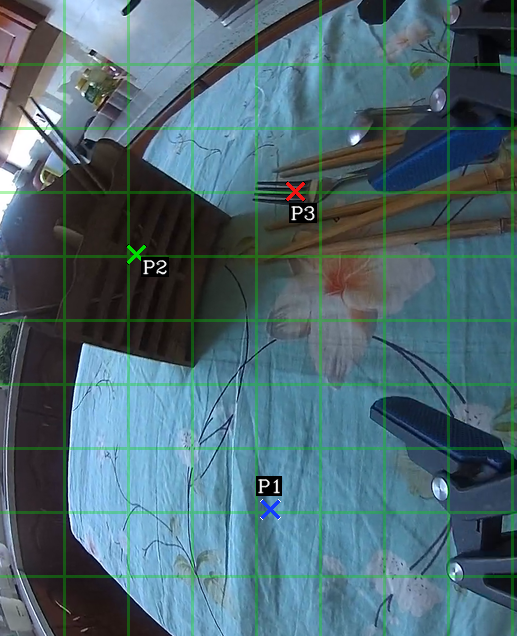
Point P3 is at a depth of 25.1 centimeters.
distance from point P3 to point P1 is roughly 23.3 centimeters
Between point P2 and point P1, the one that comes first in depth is point P1.
